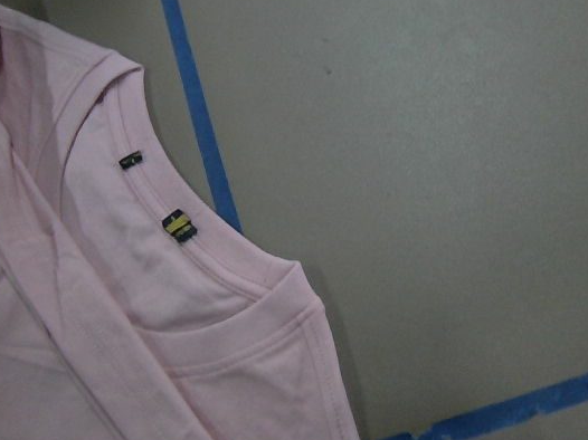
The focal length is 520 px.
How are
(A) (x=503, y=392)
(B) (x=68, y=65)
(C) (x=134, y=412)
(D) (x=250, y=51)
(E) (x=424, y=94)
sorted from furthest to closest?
(B) (x=68, y=65) → (D) (x=250, y=51) → (E) (x=424, y=94) → (C) (x=134, y=412) → (A) (x=503, y=392)

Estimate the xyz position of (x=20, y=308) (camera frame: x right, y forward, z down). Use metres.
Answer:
(-0.137, 0.264, 0.045)

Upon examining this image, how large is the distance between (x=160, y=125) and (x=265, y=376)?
14.7 cm

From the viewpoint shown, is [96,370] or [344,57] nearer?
[96,370]

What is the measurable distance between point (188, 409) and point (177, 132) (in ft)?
0.468

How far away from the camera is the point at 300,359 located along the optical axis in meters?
0.230

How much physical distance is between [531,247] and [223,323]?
0.144 metres

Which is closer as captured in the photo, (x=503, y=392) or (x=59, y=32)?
(x=503, y=392)

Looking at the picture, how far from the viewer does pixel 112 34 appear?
0.314 meters

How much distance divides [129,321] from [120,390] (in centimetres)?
3.2

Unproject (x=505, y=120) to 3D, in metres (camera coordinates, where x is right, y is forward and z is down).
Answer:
(0.104, 0.250, -0.049)

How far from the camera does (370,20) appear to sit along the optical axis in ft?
0.930

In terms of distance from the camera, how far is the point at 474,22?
0.891 feet

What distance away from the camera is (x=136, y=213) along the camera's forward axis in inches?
10.62

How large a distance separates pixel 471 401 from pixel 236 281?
0.116 meters

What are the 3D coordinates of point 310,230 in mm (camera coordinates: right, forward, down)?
(8, 250, 5)

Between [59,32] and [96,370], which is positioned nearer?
[96,370]

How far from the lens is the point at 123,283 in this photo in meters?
0.258

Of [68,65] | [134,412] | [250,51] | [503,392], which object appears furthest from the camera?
[68,65]

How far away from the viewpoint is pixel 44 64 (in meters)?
0.316

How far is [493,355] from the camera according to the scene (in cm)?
21.6

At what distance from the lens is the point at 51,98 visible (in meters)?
0.306

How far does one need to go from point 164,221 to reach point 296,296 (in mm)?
79
